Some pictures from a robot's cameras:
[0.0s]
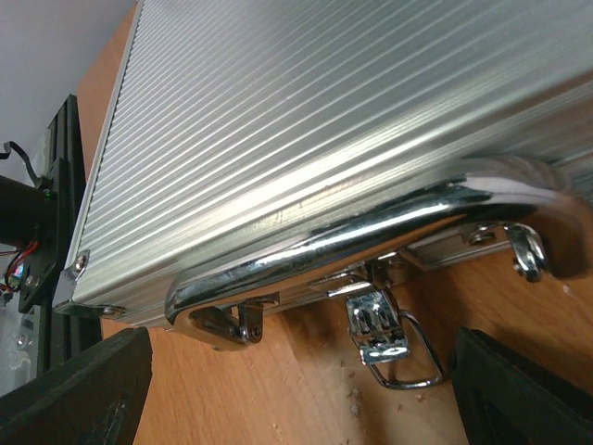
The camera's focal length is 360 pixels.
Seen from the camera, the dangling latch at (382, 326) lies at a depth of 93 millimetres.
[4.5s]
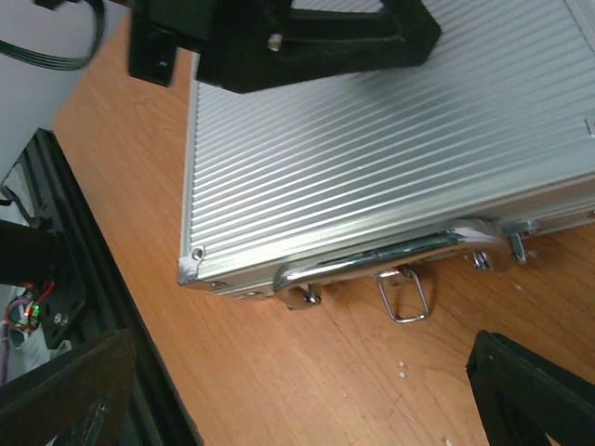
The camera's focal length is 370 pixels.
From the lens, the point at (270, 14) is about 114 millimetres away.
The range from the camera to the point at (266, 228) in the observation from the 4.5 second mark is 175 millimetres.
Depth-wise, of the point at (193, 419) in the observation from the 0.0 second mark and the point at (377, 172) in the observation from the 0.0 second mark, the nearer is the point at (377, 172) in the observation from the 0.0 second mark.
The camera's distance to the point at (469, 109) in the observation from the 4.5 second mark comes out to 144 millimetres.
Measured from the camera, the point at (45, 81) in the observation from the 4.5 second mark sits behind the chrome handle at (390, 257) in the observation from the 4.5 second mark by 406 millimetres.
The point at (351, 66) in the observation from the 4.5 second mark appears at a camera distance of 141 millimetres.
